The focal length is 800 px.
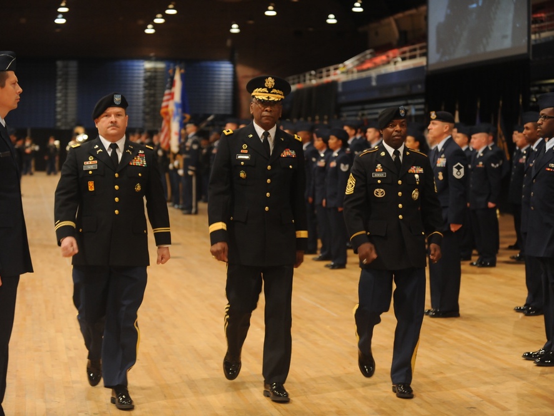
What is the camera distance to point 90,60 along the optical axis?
2920 cm

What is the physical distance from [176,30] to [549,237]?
23.6m

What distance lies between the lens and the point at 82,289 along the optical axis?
389 cm

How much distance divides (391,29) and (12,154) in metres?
24.3

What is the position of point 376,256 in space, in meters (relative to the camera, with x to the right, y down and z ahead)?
(0.52, 0.25, 4.11)

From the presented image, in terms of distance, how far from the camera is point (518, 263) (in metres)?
9.14

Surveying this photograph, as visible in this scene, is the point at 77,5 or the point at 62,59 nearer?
the point at 77,5

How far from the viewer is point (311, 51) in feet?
94.4

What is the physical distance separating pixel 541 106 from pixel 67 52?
26091 mm

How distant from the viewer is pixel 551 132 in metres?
4.67

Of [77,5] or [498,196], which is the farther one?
[77,5]

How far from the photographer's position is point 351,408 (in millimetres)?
3854

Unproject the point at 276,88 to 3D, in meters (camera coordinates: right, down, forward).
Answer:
(0.00, -0.59, 3.95)

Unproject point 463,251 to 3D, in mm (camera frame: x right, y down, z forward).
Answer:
(2215, 513, 9471)

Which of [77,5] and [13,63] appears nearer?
[13,63]

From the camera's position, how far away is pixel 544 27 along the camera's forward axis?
52.3 feet

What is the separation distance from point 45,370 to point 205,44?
24.7 meters

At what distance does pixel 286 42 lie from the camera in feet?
94.1

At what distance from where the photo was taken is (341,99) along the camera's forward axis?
23862mm

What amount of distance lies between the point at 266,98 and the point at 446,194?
2637mm

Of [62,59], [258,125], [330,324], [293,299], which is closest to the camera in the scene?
[258,125]

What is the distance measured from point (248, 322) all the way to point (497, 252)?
5665mm

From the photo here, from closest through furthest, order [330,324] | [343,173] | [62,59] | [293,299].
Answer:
[330,324], [293,299], [343,173], [62,59]
